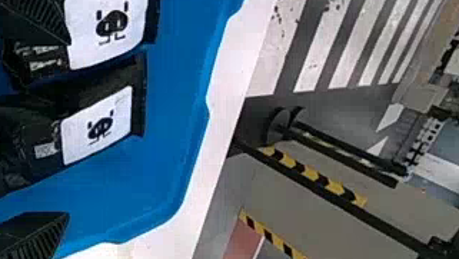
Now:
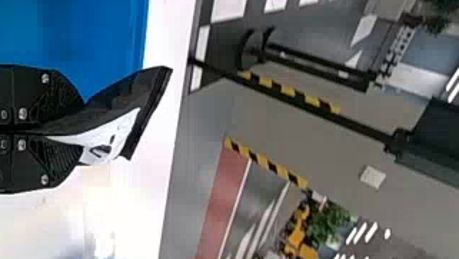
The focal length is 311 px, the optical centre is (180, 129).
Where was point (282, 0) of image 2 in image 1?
[312, 83]
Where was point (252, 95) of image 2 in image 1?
[270, 173]
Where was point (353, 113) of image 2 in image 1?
[380, 207]
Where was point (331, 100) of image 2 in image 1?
[356, 191]
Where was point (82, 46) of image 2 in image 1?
[130, 155]
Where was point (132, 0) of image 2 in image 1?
[191, 127]
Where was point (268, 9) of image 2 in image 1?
[297, 89]
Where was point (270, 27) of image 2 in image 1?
[298, 107]
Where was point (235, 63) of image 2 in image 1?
[260, 138]
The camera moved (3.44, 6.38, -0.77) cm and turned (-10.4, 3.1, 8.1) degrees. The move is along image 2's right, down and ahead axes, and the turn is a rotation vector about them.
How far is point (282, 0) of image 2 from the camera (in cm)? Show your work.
In image 1: (312, 83)
Lens distortion: small
Without the rotation = (312, 83) rotated by (10.4, -3.1, -8.1) degrees = (287, 7)
Shift in y = 7 − 0 = 7 px, too small to triangulate
Estimated depth ≈ 254.7 cm
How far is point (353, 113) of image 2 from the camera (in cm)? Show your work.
In image 1: (380, 207)
Lens distortion: small
Without the rotation = (380, 207) rotated by (10.4, -3.1, -8.1) degrees = (358, 122)
Shift in y = 122 − 113 = 9 px, too small to triangulate
Estimated depth ≈ 215.2 cm
